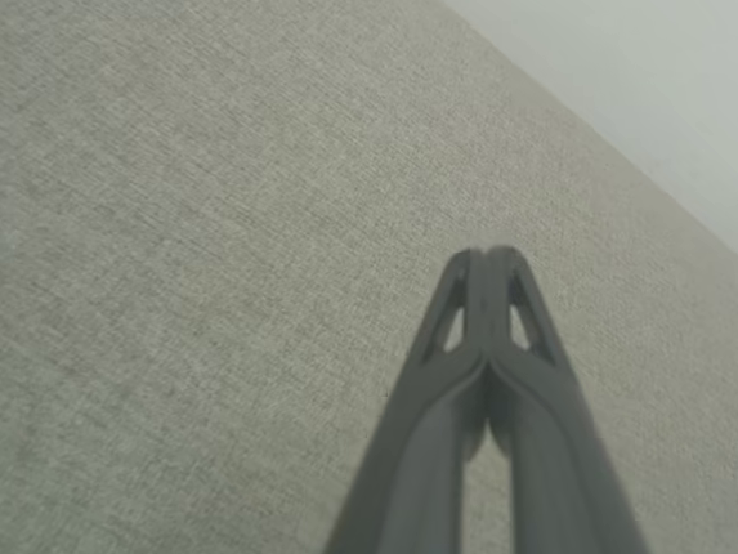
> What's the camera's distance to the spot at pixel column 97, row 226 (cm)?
Roughly 20 centimeters.
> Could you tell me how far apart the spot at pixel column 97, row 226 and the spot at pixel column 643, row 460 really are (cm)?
It's about 23 centimeters.
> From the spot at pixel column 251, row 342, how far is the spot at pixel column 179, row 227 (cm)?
It's about 4 centimeters.
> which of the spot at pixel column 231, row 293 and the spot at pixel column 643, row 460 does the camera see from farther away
That would be the spot at pixel column 643, row 460.
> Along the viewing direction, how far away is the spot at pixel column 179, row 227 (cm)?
Maybe 22 centimeters.
